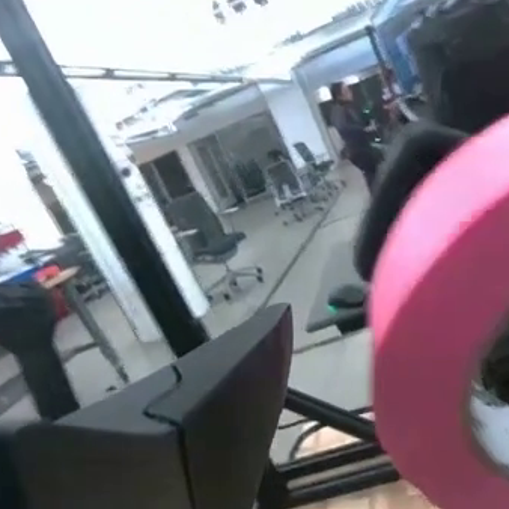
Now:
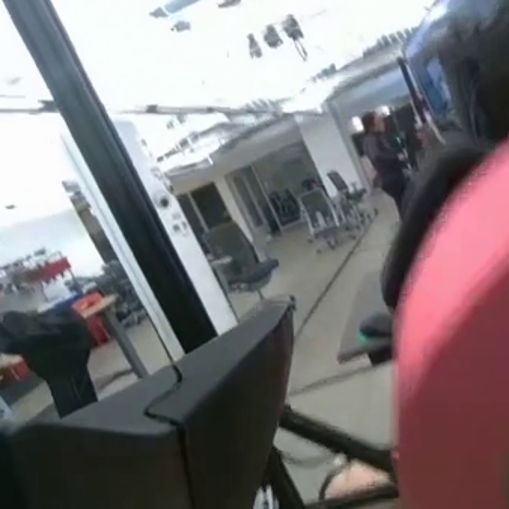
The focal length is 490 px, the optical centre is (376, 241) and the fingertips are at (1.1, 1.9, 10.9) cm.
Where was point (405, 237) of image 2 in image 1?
[376, 213]
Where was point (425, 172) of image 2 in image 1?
[393, 147]
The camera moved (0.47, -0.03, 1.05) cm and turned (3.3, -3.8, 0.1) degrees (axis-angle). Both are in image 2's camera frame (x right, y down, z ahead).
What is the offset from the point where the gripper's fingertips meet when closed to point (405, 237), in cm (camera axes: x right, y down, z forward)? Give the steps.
Match in image 1: (376, 213)
Lens distortion: small
With the camera's turn undone = (376, 213) rotated by (-3.3, 3.8, -0.1) degrees = (409, 241)
Disparity in x = 409 - 405 = 4 px, too small to triangulate
Depth ≈ 15.3 cm
Right of the camera = (x - centre x) × depth / focal length = (405 - 376) × 15.3 / 490 = 0.9 cm
Down from the camera = (y - centre y) × depth / focal length = (237 - 241) × 15.3 / 490 = -0.1 cm
Offset = (right, down, depth) - fingertips = (0.9, -0.1, 15.3) - (1.1, 1.9, 10.9) = (-0.2, -2.0, 4.4) cm
Would closing now pinch that exact spot? no
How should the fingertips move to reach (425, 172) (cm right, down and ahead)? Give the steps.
Match in image 1: (393, 147)
Lens distortion: small
With the camera's turn undone = (393, 147) rotated by (-3.3, 3.8, -0.1) degrees = (425, 176)
Disparity in y = 176 - 172 = 4 px, too small to triangulate
Depth ≈ 14.7 cm
Right of the camera = (x - centre x) × depth / focal length = (425 - 376) × 14.7 / 490 = 1.5 cm
Down from the camera = (y - centre y) × depth / focal length = (172 - 241) × 14.7 / 490 = -2.1 cm
Offset = (right, down, depth) - fingertips = (1.5, -2.1, 14.7) - (1.1, 1.9, 10.9) = (0.4, -4.0, 3.8) cm
Would closing now pinch that exact spot? no
